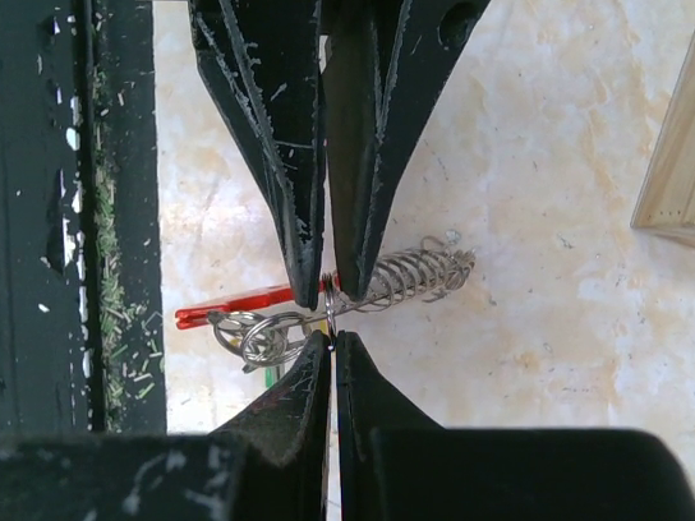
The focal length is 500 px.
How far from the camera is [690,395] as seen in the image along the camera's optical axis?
28.9 centimetres

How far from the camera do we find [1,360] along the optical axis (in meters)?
0.276

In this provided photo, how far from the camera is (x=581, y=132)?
11.12 inches

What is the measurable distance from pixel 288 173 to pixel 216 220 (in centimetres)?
18.0

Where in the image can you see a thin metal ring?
[328,304]

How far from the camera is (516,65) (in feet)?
0.920

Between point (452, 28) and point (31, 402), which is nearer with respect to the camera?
point (452, 28)

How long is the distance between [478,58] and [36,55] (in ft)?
0.793

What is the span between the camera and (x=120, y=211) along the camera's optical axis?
0.964ft

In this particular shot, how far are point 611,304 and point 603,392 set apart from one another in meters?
0.052

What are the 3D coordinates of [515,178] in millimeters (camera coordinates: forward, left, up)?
(283, -95, 46)

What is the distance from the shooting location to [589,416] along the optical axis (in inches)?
11.36

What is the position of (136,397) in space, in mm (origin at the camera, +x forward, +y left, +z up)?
(297, 126, -82)

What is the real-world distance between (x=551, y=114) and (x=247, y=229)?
0.599 feet

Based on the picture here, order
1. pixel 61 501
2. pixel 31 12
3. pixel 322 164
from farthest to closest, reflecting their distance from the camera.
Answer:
pixel 31 12
pixel 322 164
pixel 61 501

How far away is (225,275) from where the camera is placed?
0.281 m

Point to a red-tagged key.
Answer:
(234,304)

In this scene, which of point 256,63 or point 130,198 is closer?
point 256,63

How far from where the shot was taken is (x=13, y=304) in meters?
0.276
